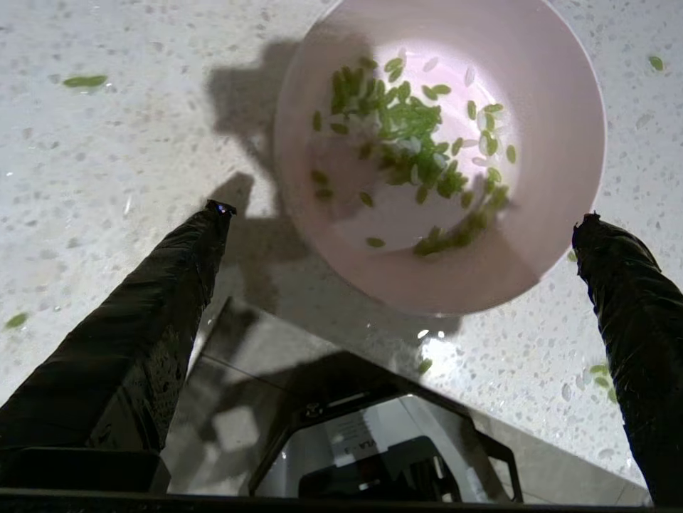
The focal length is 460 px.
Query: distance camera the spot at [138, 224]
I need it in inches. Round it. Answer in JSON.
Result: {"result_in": 8}
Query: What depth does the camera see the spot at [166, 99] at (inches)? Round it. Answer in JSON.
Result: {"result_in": 8}
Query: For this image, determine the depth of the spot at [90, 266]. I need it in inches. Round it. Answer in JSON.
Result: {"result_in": 8}
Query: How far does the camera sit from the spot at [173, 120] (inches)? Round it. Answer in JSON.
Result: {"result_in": 8}
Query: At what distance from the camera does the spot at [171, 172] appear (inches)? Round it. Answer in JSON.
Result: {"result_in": 8}
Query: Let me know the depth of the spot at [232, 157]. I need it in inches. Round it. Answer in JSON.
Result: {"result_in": 8}
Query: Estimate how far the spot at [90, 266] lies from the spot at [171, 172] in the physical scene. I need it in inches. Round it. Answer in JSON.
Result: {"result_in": 2}
